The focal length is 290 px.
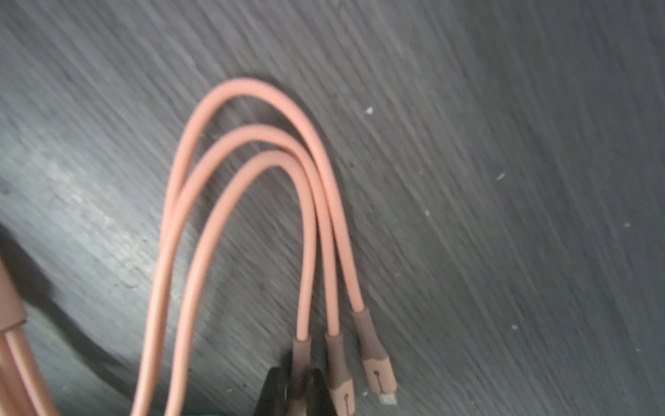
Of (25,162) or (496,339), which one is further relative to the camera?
(496,339)

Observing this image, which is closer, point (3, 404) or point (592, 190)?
point (3, 404)

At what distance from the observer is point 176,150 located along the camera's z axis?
2.90 inches

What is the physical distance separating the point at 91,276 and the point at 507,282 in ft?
0.427

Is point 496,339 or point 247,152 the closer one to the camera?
point 247,152

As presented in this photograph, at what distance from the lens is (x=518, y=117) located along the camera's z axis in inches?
3.45

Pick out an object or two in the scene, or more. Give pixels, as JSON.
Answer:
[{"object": "pink split cable", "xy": [251, 169]}]

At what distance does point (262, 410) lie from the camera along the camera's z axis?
0.071m

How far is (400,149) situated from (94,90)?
3.12 inches

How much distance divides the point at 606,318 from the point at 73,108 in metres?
0.180

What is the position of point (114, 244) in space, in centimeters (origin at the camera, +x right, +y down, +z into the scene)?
(-6.1, 1.0, 7.7)

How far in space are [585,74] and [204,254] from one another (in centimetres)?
11.3

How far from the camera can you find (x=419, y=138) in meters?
0.084

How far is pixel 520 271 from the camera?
102 mm

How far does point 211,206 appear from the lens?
0.079 m

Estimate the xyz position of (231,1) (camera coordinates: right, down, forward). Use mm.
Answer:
(-24, -45, 68)

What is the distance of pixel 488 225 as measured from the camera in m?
0.096

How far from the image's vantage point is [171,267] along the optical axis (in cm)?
6.8
